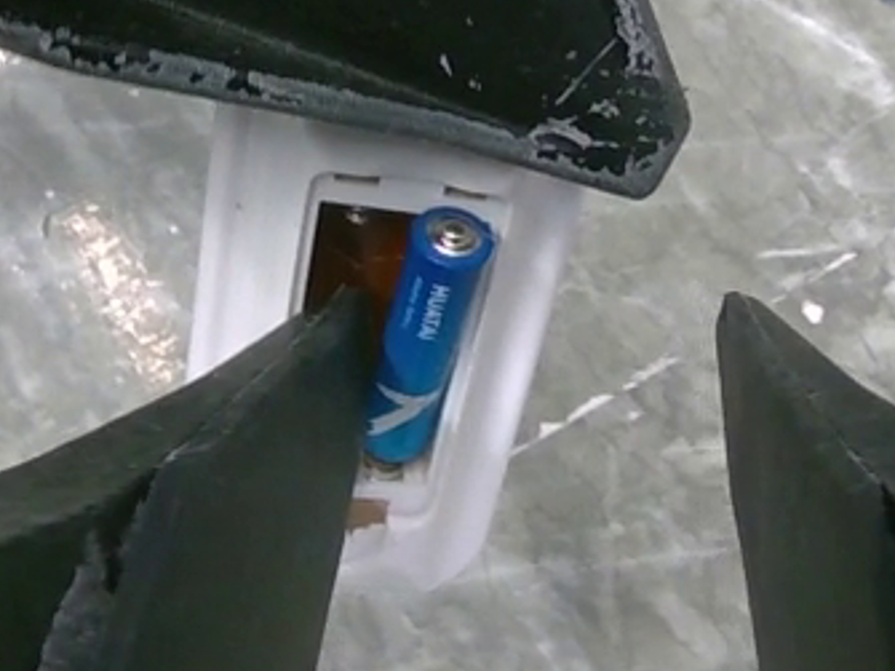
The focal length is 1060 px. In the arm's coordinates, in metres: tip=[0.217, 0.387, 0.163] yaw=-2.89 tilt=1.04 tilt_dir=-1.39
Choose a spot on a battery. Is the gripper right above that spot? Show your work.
Battery: pixel (452, 247)
Where the gripper would land: (538, 319)
Offset right in the image ≈ -0.012 m
Offset up in the image ≈ 0.008 m
Image right, in the arm's axes = (cos(yaw), sin(yaw)) = (cos(-2.89), sin(-2.89)) = (-0.969, -0.249)
Image up, in the arm's axes = (-sin(yaw), cos(yaw)) = (0.249, -0.969)
Move = offset right * image right + offset up * image up = -0.012 * (-0.969, -0.249) + 0.008 * (0.249, -0.969) = (0.014, -0.005) m
Goal = tip + move = (0.217, 0.387) + (0.014, -0.005) = (0.231, 0.382) m
Length of the move = sqrt(0.014^2 + (-0.005)^2) = 0.015 m
Lined up (within 0.02 m)? 0.015 < 0.02, so yes
